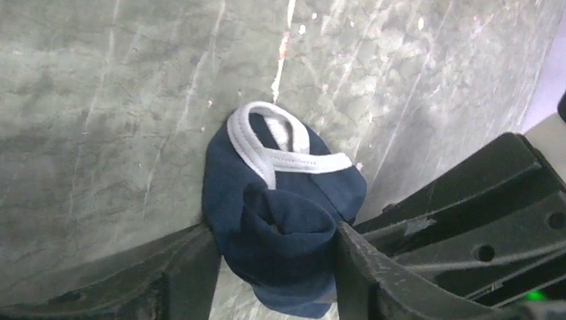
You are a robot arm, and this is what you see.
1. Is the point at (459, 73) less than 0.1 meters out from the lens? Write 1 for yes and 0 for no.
0
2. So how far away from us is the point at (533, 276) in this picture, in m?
approximately 0.184 meters
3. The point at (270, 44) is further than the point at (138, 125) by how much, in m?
approximately 0.032 meters
